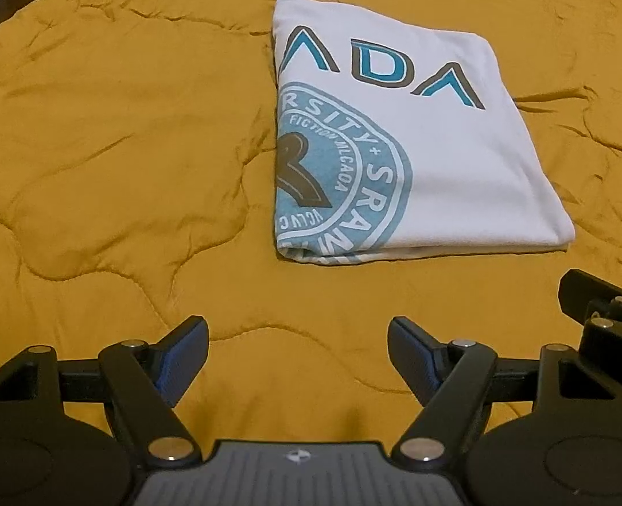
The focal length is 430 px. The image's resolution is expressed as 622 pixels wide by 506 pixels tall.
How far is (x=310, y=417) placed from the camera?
0.830 feet

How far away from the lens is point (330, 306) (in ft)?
0.954

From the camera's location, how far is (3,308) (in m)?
0.240

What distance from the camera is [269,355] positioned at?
0.879 feet

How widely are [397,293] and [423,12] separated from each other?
0.392 metres

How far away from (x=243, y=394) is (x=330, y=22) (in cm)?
38.7

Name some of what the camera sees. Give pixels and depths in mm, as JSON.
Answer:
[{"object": "yellow bed cover", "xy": [66, 154], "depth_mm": 315}, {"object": "folded white shirt", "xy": [411, 137], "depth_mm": 351}]

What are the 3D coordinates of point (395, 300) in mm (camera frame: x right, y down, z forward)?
(59, 34, 299)

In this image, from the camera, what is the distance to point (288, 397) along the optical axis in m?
0.257

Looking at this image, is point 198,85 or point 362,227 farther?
point 198,85

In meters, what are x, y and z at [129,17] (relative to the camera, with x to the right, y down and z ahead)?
(-0.228, -0.290, 0.444)

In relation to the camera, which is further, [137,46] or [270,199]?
[137,46]

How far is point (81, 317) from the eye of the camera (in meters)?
0.246

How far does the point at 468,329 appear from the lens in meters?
0.293

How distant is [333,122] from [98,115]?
0.215m

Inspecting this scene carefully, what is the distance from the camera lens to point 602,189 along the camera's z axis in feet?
1.213

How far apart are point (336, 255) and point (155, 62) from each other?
283 millimetres

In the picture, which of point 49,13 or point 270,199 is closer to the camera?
point 270,199
